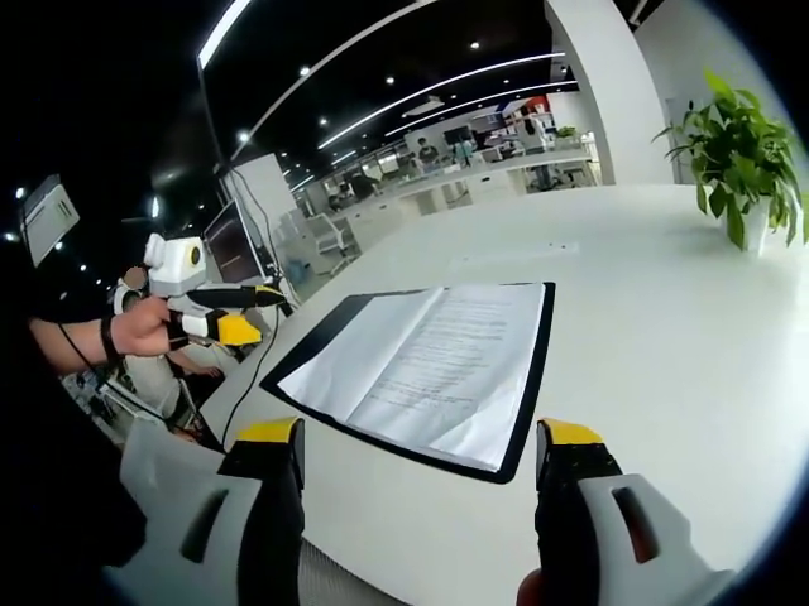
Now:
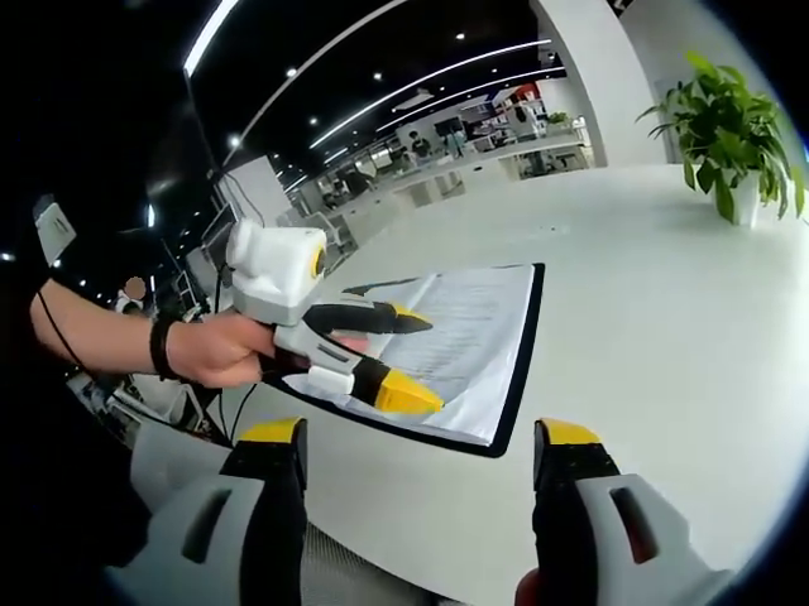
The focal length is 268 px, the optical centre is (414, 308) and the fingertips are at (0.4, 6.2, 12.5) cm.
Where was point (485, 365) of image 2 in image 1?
[494, 387]
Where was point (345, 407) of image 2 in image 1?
[346, 422]
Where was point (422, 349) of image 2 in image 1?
[429, 366]
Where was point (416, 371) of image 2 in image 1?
[422, 390]
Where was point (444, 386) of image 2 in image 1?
[451, 408]
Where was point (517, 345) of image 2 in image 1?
[527, 367]
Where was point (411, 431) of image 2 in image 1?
[416, 452]
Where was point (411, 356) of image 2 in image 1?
[417, 373]
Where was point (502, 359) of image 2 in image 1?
[512, 382]
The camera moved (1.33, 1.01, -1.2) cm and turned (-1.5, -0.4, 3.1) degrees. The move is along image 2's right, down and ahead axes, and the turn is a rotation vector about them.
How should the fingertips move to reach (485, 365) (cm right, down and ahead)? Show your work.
In image 1: (494, 387)
Lens distortion: too large to triangulate
Depth ~ 27.0 cm
Right of the camera ~ 7.5 cm
Down from the camera ~ 6.0 cm
From the fingertips = (right, down, depth) - fingertips = (7.5, 6.0, 27.0) - (0.4, 6.2, 12.5) = (7.1, -0.2, 14.5) cm
Would the fingertips close on that exact spot? no
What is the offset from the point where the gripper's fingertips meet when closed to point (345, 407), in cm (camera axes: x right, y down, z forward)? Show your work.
In image 1: (346, 422)
Lens distortion: too large to triangulate
Depth ~ 31.1 cm
Right of the camera ~ -8.7 cm
Down from the camera ~ 12.3 cm
From the fingertips = (right, down, depth) - fingertips = (-8.7, 12.3, 31.1) - (0.4, 6.2, 12.5) = (-9.1, 6.1, 18.6) cm
Would the fingertips close on that exact spot? no
